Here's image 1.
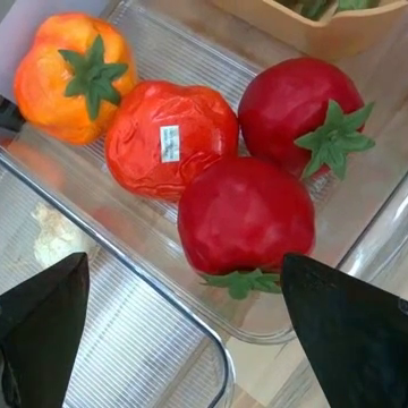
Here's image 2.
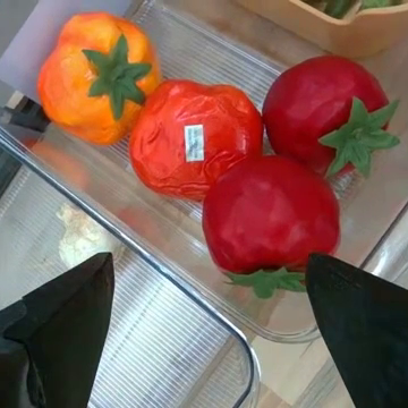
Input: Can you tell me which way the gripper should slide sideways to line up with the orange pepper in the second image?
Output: left
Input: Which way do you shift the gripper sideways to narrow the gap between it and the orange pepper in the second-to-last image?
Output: left
